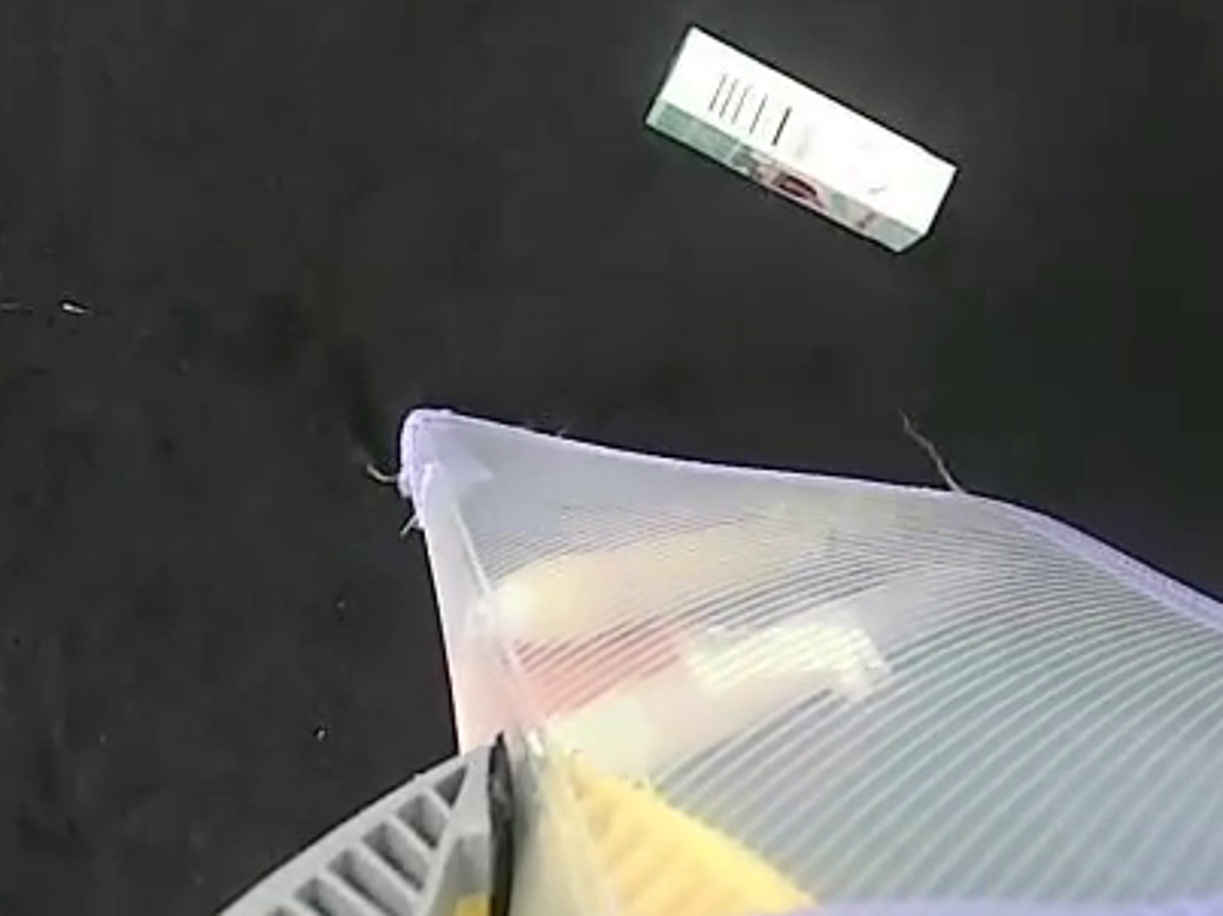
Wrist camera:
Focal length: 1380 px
depth of the white box @ (738, 110): 11.4 inches
the white box @ (738, 110) size along longest axis: 2.5 inches
the white box @ (738, 110) grasp width: 0.8 inches
